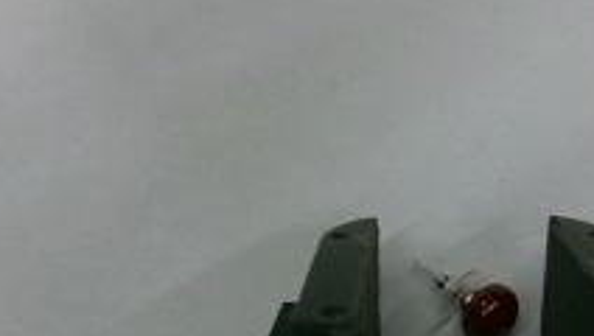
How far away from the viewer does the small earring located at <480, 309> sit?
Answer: ~105 millimeters
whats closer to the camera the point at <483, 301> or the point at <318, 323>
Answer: The point at <318, 323>
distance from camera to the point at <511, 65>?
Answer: ~119 millimeters
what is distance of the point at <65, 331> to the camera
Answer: ~121 millimeters
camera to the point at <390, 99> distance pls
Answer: ~122 millimeters
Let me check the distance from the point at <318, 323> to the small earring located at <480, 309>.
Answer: ~47 millimeters
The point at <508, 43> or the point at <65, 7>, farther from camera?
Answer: The point at <65, 7>
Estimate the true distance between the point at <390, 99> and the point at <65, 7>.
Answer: ~71 millimeters
